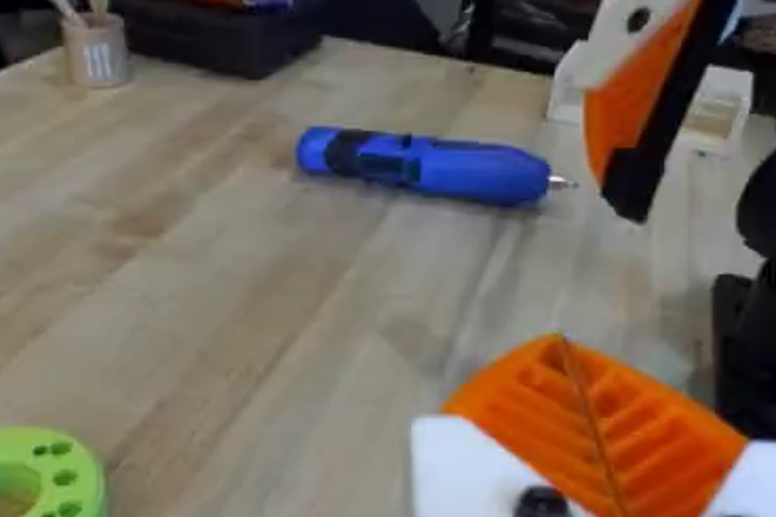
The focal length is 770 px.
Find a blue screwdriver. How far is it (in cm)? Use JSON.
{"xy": [488, 174], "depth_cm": 59.7}
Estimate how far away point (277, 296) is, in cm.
49.6
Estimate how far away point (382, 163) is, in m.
0.612
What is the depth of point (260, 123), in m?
0.724
